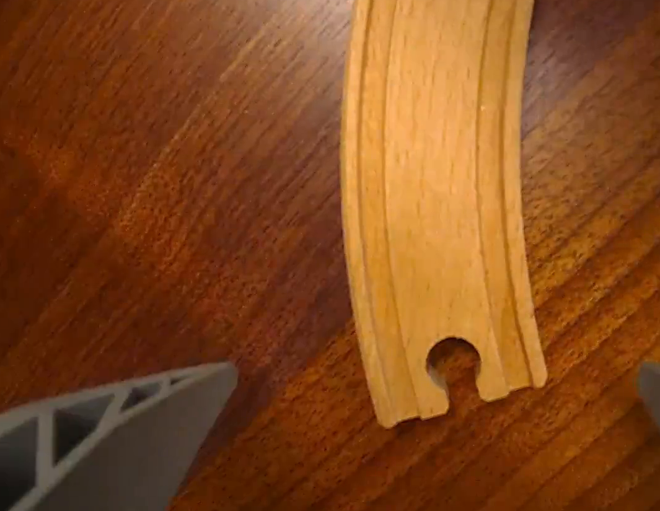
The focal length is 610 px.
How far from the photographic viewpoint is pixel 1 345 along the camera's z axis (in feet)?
0.543

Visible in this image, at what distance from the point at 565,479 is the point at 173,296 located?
0.353ft

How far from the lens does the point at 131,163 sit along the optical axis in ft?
0.507

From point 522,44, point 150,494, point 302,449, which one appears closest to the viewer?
point 150,494

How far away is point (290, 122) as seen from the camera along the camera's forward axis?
0.481 ft

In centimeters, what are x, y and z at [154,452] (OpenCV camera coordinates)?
(-2.8, 3.1, 9.7)

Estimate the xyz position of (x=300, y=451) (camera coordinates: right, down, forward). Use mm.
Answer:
(-8, 49, 153)

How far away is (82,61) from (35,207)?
0.039 m

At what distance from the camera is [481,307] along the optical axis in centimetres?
13.1

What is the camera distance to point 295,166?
14.7 cm

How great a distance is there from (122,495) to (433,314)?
72mm

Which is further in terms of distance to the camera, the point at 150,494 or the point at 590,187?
the point at 590,187

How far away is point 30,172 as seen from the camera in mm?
160

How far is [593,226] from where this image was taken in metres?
0.136

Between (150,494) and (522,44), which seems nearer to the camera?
(150,494)

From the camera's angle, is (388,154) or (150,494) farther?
(388,154)

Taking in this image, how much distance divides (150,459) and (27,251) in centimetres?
8.9

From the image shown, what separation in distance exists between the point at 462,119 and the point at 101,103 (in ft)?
0.299

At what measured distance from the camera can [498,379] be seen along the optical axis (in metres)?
0.132

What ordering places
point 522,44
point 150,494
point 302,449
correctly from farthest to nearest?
point 302,449 > point 522,44 > point 150,494

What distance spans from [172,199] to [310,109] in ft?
0.134

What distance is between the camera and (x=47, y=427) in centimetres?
8.4

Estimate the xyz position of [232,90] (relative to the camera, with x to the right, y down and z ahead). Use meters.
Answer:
(-0.025, -0.040, 0.148)
